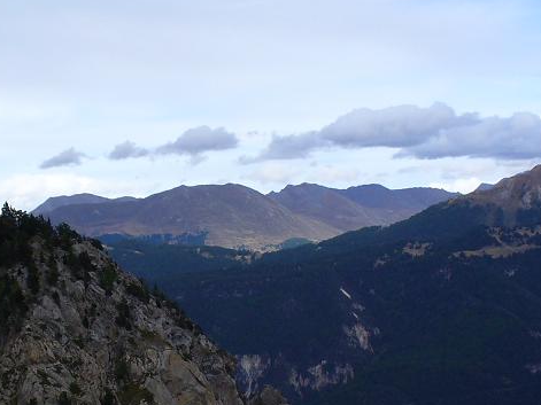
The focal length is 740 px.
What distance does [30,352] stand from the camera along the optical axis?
68.1 metres

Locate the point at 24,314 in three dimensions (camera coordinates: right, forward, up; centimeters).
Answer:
(-2484, 7170, -1132)

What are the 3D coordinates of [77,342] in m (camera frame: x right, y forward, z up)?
(-19.85, 73.56, -14.42)

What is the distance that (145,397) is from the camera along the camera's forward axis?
73.3 metres

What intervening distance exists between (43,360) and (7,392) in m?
5.06

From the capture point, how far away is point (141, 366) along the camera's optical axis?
7664 cm

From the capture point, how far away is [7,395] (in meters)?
64.3

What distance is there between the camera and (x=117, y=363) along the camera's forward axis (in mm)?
75913

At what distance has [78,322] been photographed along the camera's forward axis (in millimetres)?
75894

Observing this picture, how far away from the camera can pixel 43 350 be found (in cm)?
6900

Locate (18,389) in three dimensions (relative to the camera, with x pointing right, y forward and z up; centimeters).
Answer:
(-2340, 6535, -1743)

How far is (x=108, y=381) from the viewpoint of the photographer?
73637mm

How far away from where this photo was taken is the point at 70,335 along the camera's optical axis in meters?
73.5
